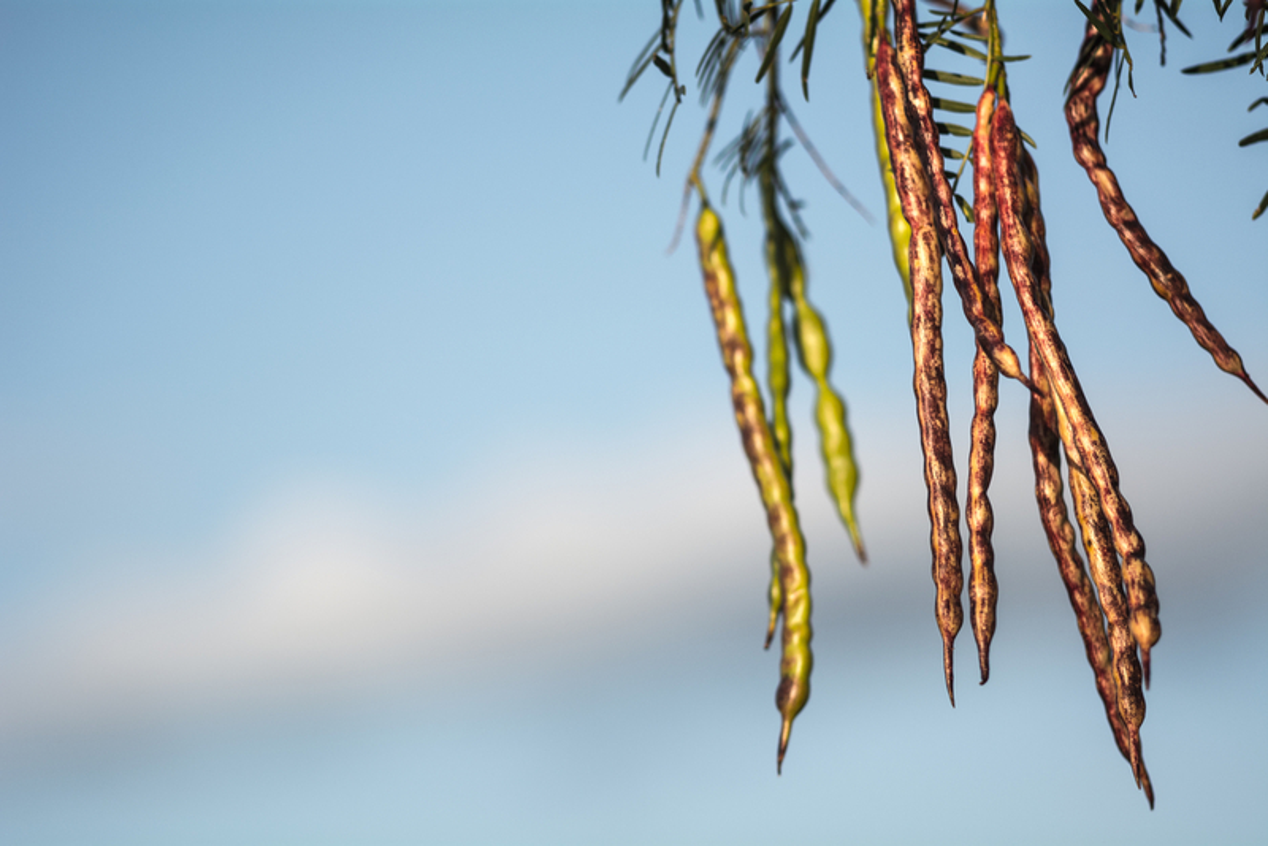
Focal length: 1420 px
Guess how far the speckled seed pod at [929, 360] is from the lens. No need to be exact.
32 centimetres

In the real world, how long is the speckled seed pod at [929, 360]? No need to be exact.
16 centimetres

